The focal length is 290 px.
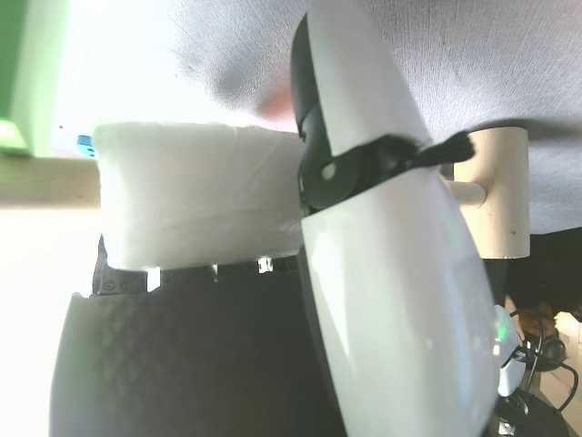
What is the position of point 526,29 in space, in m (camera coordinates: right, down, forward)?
(0.075, -0.066, 0.087)

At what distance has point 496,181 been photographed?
14.7 centimetres

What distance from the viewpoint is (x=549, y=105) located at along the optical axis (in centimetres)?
12.6

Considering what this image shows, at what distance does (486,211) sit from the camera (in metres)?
0.150

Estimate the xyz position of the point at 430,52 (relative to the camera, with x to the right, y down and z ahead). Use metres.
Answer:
(0.051, -0.067, 0.103)

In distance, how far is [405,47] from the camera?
10.2 centimetres

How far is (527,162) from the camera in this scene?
0.495 ft

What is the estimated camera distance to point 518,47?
95 millimetres

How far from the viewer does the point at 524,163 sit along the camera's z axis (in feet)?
0.485

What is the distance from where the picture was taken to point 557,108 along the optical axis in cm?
12.8

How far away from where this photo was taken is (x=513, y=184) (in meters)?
0.146
